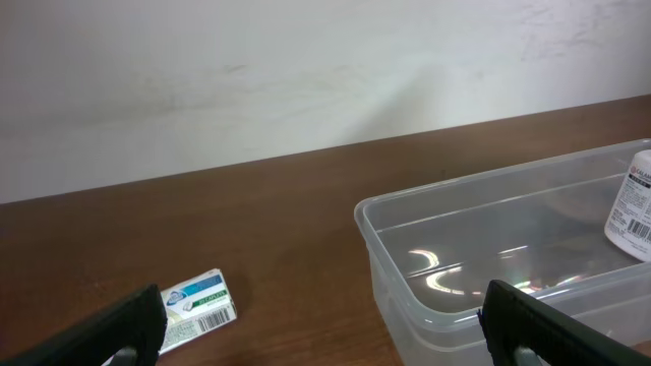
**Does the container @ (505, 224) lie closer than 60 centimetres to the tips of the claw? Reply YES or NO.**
YES.

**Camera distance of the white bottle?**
31.9 centimetres.

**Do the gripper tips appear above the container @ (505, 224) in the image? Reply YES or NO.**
NO.

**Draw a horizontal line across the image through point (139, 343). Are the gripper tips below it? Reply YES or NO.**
NO.

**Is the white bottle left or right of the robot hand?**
Right.

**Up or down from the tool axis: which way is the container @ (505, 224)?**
Down.

